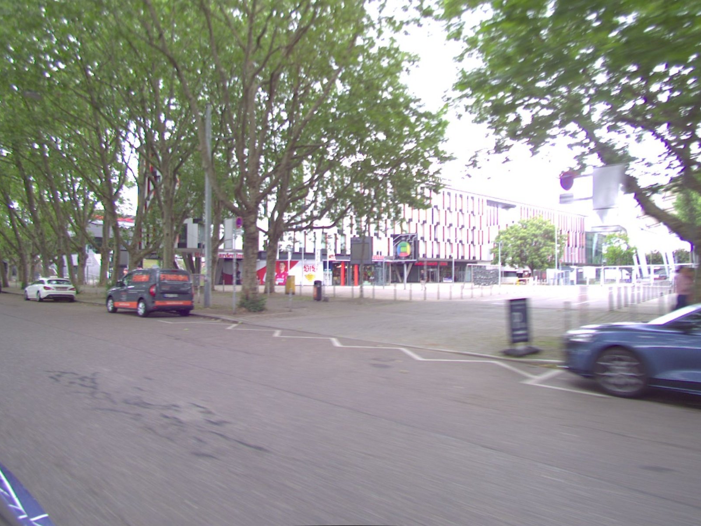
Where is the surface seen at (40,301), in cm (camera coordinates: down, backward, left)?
(212, -2498, 1771)

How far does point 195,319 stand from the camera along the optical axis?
16086 millimetres

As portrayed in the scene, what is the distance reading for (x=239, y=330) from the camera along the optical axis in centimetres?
1300

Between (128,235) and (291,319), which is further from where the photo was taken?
(128,235)

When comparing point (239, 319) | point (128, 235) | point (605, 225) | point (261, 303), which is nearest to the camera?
point (605, 225)

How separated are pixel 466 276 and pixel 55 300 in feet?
120

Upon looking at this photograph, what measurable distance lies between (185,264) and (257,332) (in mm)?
51006

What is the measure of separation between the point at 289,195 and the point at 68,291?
13.9 metres

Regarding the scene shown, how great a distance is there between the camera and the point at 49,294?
2471 centimetres

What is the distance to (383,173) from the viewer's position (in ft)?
92.4

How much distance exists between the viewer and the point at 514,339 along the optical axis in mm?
10833

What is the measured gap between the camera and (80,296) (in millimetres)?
30780

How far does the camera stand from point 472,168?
16658 millimetres

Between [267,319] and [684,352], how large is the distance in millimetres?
12473

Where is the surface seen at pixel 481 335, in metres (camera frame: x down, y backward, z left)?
(1.87, -11.54, -3.46)

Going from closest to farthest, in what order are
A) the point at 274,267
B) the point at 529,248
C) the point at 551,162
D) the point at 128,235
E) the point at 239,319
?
1. the point at 239,319
2. the point at 551,162
3. the point at 274,267
4. the point at 128,235
5. the point at 529,248

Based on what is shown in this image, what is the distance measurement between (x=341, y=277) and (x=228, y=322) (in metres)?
42.7

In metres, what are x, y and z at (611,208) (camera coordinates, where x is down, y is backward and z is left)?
(-0.99, -8.25, -4.93)

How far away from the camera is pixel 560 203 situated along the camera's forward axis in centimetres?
881

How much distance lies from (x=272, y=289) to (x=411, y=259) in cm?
1694

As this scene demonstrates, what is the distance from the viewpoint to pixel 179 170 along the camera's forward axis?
37482 mm

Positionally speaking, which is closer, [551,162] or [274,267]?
[551,162]

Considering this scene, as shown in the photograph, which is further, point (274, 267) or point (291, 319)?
point (274, 267)
